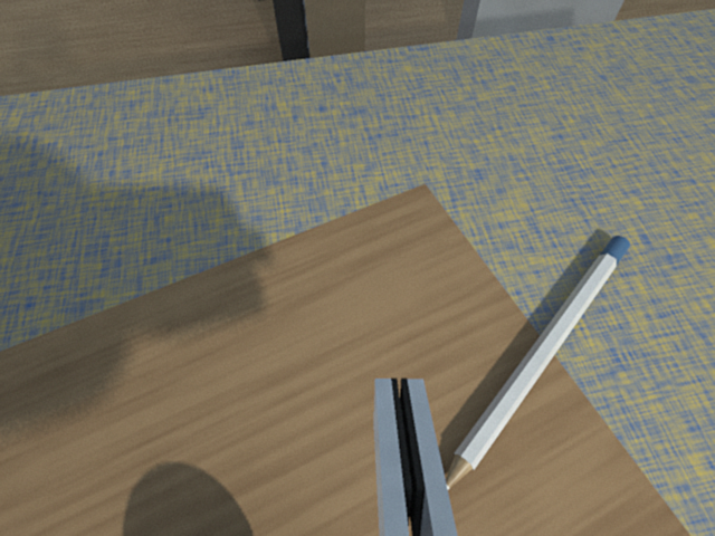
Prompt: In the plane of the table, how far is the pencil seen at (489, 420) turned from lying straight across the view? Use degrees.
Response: 48

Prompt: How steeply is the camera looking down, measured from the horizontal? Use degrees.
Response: 59

